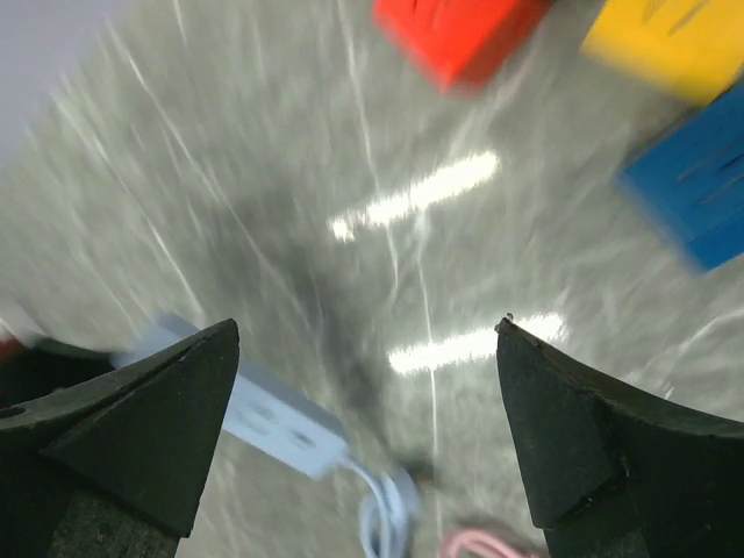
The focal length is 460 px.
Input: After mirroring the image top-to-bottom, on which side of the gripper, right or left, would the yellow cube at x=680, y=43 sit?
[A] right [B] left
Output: A
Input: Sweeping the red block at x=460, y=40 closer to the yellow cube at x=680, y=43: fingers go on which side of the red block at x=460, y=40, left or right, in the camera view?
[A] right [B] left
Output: B
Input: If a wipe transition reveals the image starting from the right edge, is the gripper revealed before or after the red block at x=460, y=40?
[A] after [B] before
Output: A
